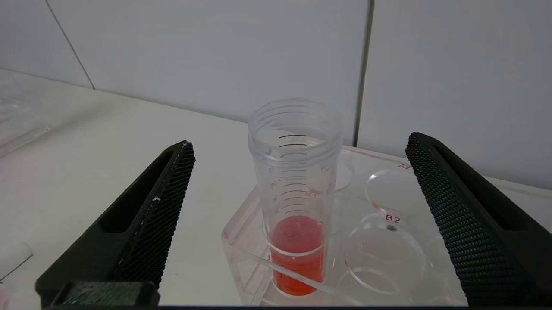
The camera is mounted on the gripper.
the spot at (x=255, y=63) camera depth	10.6 inches
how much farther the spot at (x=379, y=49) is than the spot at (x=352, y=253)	1.5 inches
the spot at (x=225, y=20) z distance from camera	10.1 inches
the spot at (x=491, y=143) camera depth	8.6 inches
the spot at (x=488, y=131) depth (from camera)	8.4 inches
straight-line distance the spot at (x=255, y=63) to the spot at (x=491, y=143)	8.3 inches
